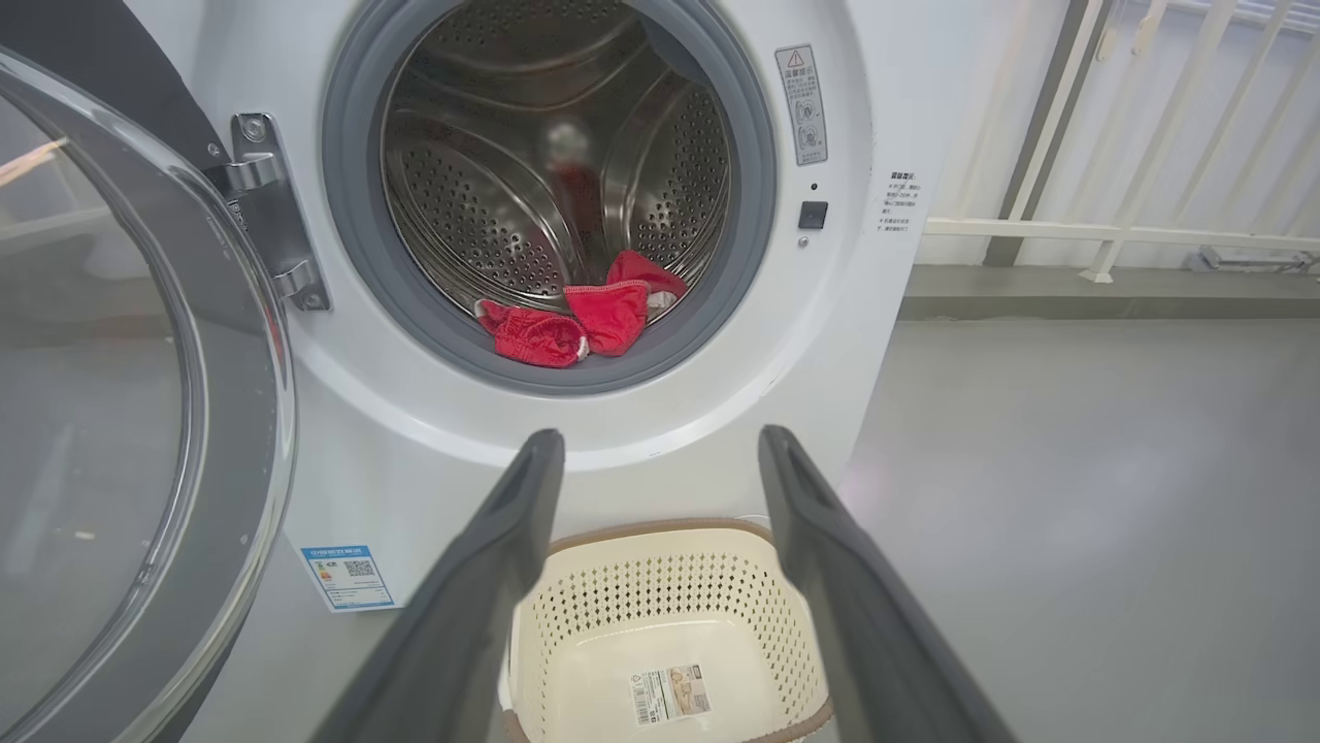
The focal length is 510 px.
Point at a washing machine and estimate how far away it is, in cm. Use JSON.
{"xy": [309, 171], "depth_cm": 33.8}
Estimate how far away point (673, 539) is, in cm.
54.7
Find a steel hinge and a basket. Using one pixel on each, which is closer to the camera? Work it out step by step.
Steel hinge: at (254, 184), depth ≈ 31.1 cm
Basket: at (662, 643), depth ≈ 56.0 cm
Compare the depths: 31.1 < 56.0
Answer: steel hinge
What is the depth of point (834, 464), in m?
0.543
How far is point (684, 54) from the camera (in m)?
0.363
